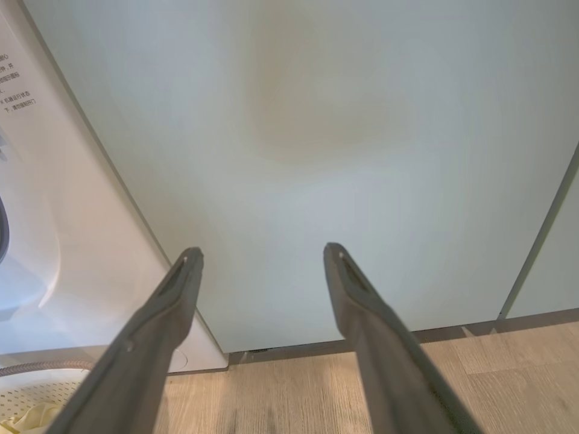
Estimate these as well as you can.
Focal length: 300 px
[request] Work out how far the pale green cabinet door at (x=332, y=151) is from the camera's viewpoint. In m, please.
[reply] 0.258
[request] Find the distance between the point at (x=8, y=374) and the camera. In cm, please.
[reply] 41.2
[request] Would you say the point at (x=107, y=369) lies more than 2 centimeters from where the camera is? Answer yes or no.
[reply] Yes
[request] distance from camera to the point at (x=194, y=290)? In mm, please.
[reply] 91
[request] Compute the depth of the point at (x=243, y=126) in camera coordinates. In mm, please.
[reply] 238
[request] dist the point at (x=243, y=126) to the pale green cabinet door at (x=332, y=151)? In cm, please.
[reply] 7.9
